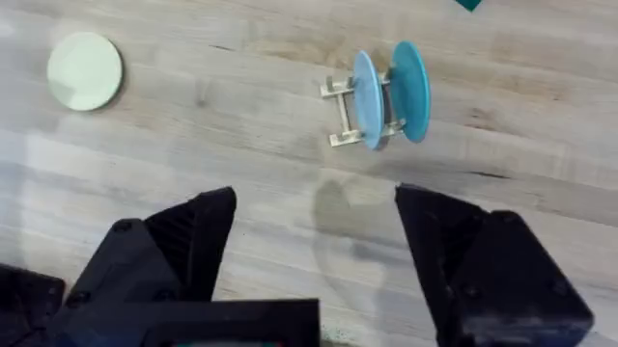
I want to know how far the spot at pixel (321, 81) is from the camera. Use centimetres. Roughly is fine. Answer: around 49 centimetres
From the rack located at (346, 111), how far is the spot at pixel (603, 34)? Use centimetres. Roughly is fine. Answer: around 35 centimetres
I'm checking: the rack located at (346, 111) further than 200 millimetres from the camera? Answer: yes
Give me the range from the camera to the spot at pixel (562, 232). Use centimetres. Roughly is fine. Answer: around 46 centimetres
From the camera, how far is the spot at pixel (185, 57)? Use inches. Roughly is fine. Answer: around 20 inches
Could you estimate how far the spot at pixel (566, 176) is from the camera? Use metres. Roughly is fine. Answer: around 0.46 metres
